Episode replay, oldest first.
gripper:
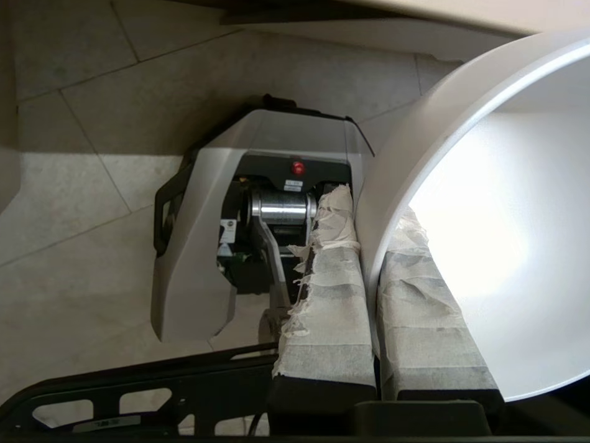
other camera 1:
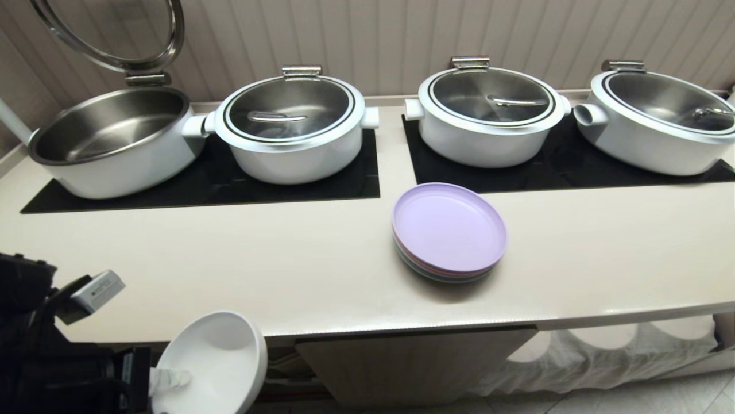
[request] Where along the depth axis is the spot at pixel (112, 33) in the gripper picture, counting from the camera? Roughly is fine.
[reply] The picture puts the spot at pixel (112, 33) in the gripper picture at a depth of 94 cm.
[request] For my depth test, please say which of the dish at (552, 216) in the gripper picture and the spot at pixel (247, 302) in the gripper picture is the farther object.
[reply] Looking at the dish at (552, 216) in the gripper picture and the spot at pixel (247, 302) in the gripper picture, the one further back is the spot at pixel (247, 302) in the gripper picture.
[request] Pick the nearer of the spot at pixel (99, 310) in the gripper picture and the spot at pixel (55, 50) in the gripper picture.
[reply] Weighing the spot at pixel (99, 310) in the gripper picture against the spot at pixel (55, 50) in the gripper picture for camera distance, the nearer is the spot at pixel (55, 50) in the gripper picture.
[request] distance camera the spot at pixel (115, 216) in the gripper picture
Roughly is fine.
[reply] From where the picture was taken, the spot at pixel (115, 216) in the gripper picture is about 110 cm away.
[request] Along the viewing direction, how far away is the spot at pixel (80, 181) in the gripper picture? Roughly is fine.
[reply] Judging by eye, the spot at pixel (80, 181) in the gripper picture is 104 cm from the camera.
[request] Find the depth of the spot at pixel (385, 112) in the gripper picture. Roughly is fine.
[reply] Along the camera's viewing axis, the spot at pixel (385, 112) in the gripper picture is 120 cm out.
